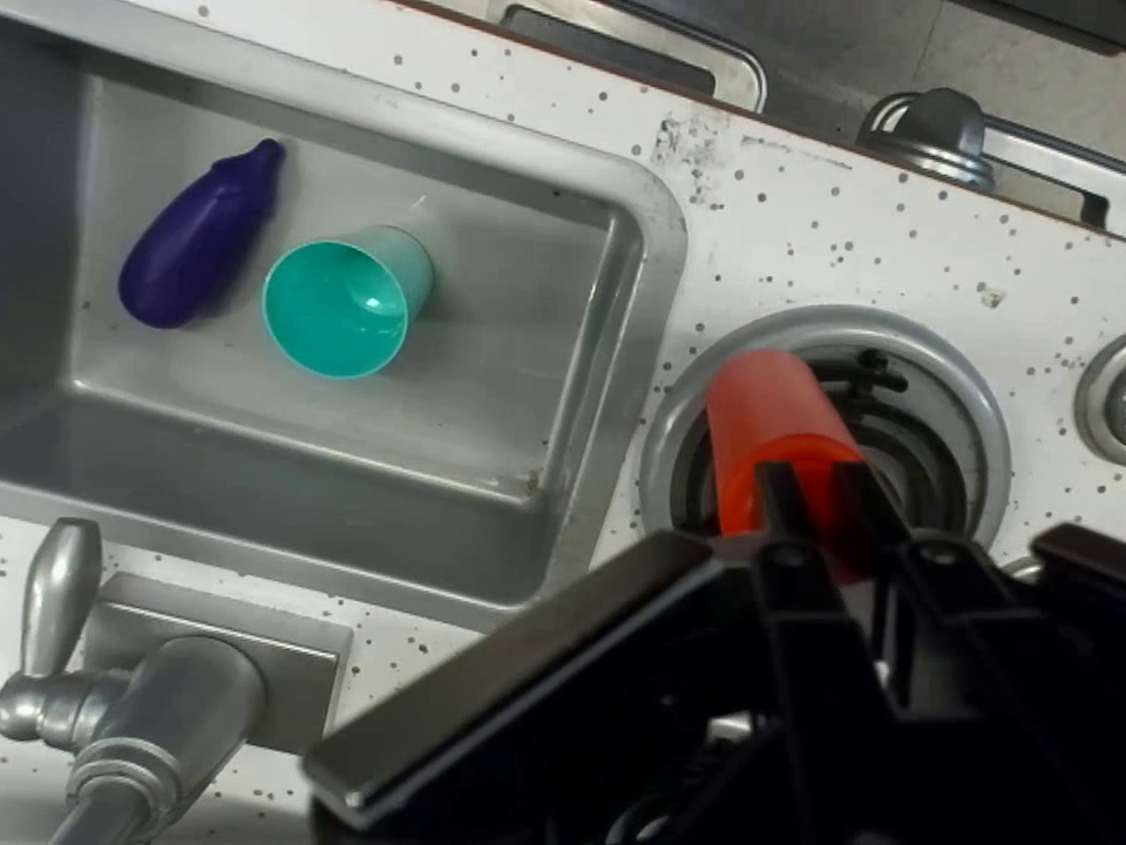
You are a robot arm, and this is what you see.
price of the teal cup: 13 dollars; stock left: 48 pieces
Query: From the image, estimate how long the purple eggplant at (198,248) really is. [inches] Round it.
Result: Roughly 3 inches.
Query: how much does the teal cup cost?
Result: it costs 13 dollars.
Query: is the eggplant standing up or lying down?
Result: it's lying down.
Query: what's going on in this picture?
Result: a black gripper is over a toy-kitchen-style counter by an orange-red cup on a coil burner, next to a metal sink with a purple eggplant and a teal cup in it.
